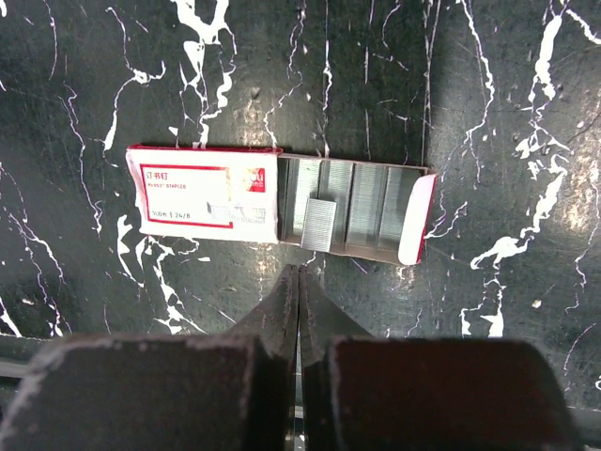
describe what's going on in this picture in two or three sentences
an open red and white box of staples is lying on a dark marbled surface, with rows of silvery staples showing in its right half. a short piece of staples sits at an angle on top of the rows. the dark gripper fingers reach in from the bottom of the view.

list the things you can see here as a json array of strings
["red and white staple box", "rows of staples", "loose short piece of staples", "black marbled surface", "dark gripper fingers"]

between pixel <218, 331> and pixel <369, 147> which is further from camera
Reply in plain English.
Pixel <218, 331> is the farther one.

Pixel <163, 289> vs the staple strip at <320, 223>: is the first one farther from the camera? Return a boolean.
True

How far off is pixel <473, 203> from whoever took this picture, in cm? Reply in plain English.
14.7 cm, roughly.

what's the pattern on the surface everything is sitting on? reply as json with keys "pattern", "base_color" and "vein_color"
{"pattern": "marble-like veins", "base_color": "black", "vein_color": "white"}

